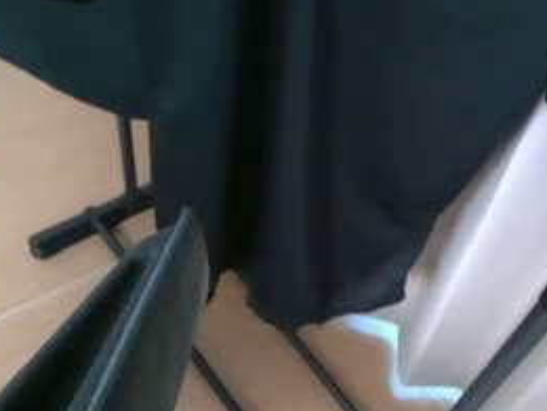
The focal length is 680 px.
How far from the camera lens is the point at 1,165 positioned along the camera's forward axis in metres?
1.378

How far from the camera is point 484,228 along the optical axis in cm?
78.4

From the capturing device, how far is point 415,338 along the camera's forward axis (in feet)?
3.429

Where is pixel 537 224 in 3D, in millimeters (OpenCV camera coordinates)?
(309, 20, 756)

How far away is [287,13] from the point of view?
59.6cm

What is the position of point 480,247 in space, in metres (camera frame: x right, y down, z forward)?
(0.259, 0.051, 0.816)

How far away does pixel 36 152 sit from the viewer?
140.0 cm

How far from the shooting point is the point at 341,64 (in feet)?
2.080

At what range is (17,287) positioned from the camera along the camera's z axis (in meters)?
1.236

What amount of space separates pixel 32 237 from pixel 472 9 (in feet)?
3.085

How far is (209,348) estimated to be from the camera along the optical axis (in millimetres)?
1198

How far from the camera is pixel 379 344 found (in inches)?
47.80

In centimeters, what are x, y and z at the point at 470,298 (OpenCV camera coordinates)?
(27.3, 12.7, 90.4)
